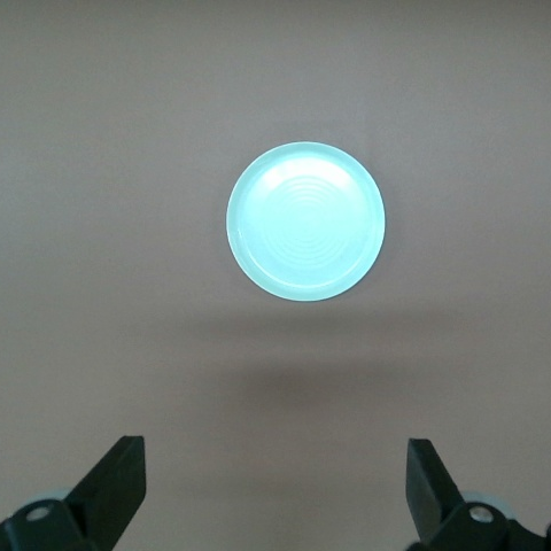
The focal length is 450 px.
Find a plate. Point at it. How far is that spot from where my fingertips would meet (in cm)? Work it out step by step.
Where the fingertips would meet: at (277, 448), depth ≈ 16.4 cm
Plate: at (305, 223), depth ≈ 53.2 cm
Ahead = object depth − fingertip depth = 53.2 − 16.4 = 36.8 cm
Right of the fingertips ≈ 1.1 cm
Down from the fingertips ≈ -13.1 cm
Straight-line distance = √(ahead² + right² + down²) = √(36.8² + 1.1² + (-13.1)²) = 39.1 cm
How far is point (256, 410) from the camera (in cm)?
56.4
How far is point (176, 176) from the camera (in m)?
0.532
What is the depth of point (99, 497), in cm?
11.7
